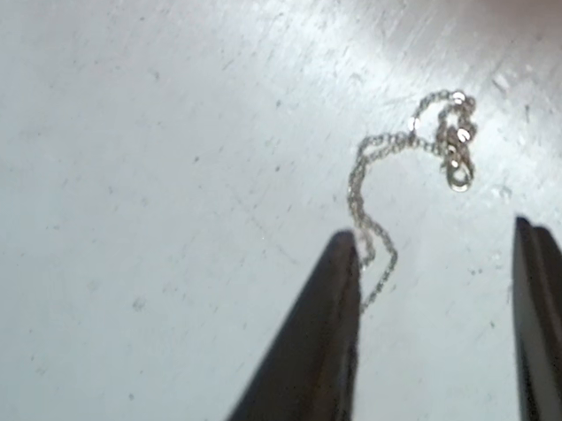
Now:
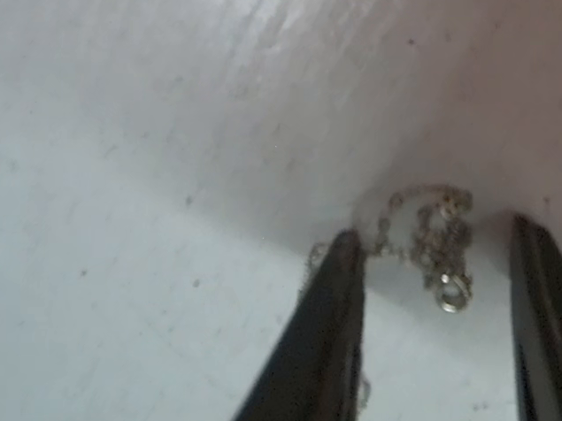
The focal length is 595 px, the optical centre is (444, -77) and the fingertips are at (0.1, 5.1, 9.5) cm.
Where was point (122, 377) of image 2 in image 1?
[214, 245]
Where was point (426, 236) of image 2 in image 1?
[443, 133]
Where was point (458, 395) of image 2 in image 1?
[461, 260]
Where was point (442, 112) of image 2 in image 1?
[457, 40]
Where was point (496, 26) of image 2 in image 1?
out of view
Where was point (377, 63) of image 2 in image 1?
[415, 5]
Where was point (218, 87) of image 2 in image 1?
[308, 19]
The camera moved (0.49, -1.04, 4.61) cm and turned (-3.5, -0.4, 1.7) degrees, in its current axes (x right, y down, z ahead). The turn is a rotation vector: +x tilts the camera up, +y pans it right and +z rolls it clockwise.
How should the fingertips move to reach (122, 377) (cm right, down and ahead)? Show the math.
In image 1: (214, 245)
Lens distortion: small
Without the rotation = (214, 245) rotated by (3.5, 0.4, -1.7) degrees = (234, 205)
Shift in y = 205 − 377 = -172 px
Pixels from centre = 205 − (-77) = 282 px
Depth = (focal length × move down − pixels from centre × move ahead) / shift = (595 × (-1.04) − 282 × 4.61) / (-172) = (-618.8 − 1300.02) / (-172) = -1918.82 / (-172) = 11.2 cm
Right of the camera ≈ -6.1 cm
Down from the camera ≈ 8.0 cm
Offset = (right, down, depth) − fingertips = (-6.1, 8.0, 11.2) − (0.1, 5.1, 9.5) = (-6.2, 2.9, 1.7) cm
Would the fingertips close on that exact spot? no
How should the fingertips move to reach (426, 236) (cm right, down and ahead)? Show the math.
In image 1: (443, 133)
Lens distortion: small
Without the rotation = (443, 133) rotated by (3.5, 0.4, -1.7) degrees = (453, 93)
Shift in y = 93 − 236 = -143 px
Pixels from centre = 93 − (-77) = 170 px
Depth = (focal length × move down − pixels from centre × move ahead) / shift = (595 × (-1.04) − 170 × 4.61) / (-143) = (-618.8 − 783.7) / (-143) = -1402.5 / (-143) = 9.8 cm
Right of the camera ≈ -0.3 cm
Down from the camera ≈ 4.8 cm
Offset = (right, down, depth) − fingertips = (-0.3, 4.8, 9.8) − (0.1, 5.1, 9.5) = (-0.4, -0.3, 0.3) cm
Would the fingertips close on that exact spot? yes
